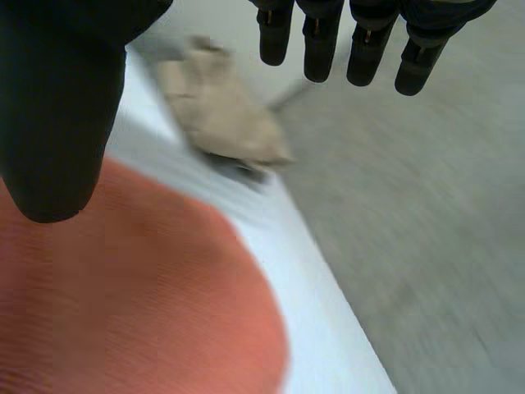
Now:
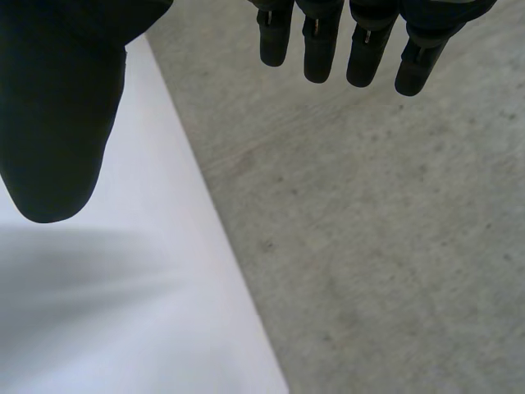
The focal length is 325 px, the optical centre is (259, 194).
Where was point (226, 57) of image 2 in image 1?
[361, 183]
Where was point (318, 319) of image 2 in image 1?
out of view
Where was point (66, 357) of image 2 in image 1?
out of view
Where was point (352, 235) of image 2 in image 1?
out of view
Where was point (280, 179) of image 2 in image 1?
[454, 318]
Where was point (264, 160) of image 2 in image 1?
[427, 294]
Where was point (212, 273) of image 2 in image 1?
out of view
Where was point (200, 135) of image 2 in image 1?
[344, 266]
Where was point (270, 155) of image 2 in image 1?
[433, 288]
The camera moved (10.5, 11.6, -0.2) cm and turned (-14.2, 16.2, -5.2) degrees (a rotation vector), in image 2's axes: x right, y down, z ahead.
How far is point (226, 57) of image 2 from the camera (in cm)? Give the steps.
Match in image 1: (361, 183)
Lens distortion: small
Without the rotation = (361, 183) rotated by (14.2, -16.2, 5.2) degrees = (272, 107)
Parallax in y = 107 - 57 = 50 px
Pixels from centre = 107 - 194 = -87 px
Depth = (focal length × move down - pixels from centre × move ahead) / parallax = (325 × 11.6 - (-87) × (-0.2)) / 50 = (3770 - 17.4) / 50 = 3752.6 / 50 = 75.1 cm
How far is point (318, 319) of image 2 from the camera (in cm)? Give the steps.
Match in image 1: out of view, so can't triangulate
Depth by eye ≈ 60.5 cm
